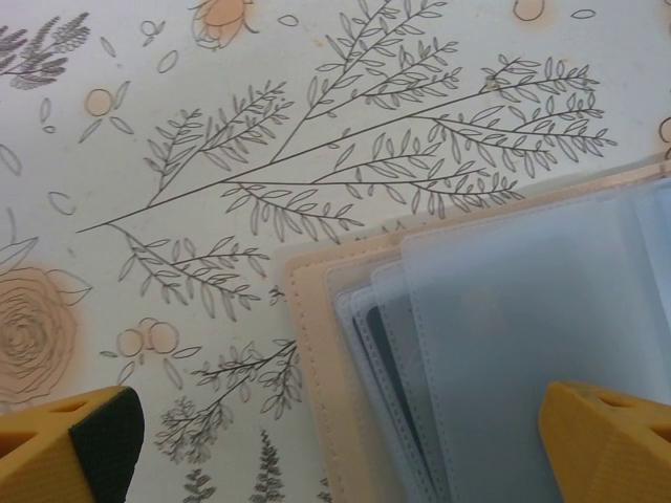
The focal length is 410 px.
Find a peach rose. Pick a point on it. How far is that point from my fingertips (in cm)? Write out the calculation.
Where the fingertips would meet: at (339, 405), depth: about 9.3 cm
Peach rose: at (38, 327), depth: about 12.6 cm
Ahead = object depth - fingertip depth = 12.6 - 9.3 = 3.3 cm
Right of the fingertips: about -9.2 cm
Down from the fingertips: about -1.1 cm
Total distance = sqrt(ahead^2 + right^2 + down^2) = sqrt(3.3^2 + (-9.2)^2 + (-1.1)^2) = 9.8 cm
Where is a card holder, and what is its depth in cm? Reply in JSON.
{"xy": [529, 299], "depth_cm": 10.5}
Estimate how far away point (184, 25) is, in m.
0.130
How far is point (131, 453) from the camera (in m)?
0.090
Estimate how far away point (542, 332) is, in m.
0.104
